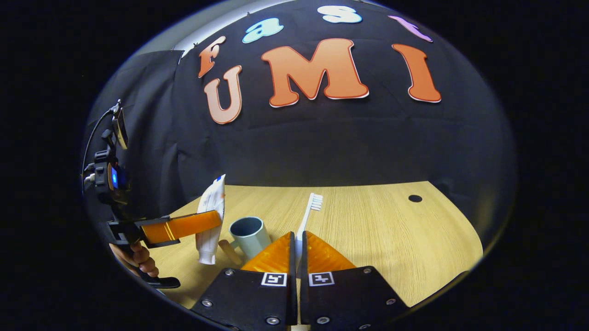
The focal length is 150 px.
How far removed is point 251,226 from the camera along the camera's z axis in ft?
0.924

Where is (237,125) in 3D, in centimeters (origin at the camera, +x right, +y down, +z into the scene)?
(-27.7, -23.5, 62.0)

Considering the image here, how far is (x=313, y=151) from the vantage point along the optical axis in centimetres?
55.4

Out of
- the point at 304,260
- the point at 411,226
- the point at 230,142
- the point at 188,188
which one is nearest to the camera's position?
the point at 304,260

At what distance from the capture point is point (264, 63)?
16.97 inches

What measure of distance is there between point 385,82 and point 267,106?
0.457 m

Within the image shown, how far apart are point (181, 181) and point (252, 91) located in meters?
0.846

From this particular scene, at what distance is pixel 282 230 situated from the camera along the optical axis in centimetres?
35.3

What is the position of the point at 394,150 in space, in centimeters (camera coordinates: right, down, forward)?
(34.6, -7.9, 43.0)

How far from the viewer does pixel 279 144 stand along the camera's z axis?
59.0 centimetres

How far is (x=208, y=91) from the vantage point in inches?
22.71

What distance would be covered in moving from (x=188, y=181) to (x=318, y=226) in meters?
0.943

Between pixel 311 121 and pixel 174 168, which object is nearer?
pixel 311 121

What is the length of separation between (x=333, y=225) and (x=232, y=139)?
622 millimetres

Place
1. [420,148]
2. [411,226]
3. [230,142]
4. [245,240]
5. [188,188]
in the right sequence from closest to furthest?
[245,240] → [411,226] → [420,148] → [230,142] → [188,188]

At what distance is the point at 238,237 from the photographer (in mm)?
217

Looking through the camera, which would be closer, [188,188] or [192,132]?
[192,132]

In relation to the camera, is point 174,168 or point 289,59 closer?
point 289,59

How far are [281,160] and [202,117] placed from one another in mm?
561

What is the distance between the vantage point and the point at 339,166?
542 millimetres

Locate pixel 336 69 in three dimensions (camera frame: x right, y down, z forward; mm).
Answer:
(130, -376, 362)

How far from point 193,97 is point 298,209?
0.919 meters

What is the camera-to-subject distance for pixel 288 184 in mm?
673
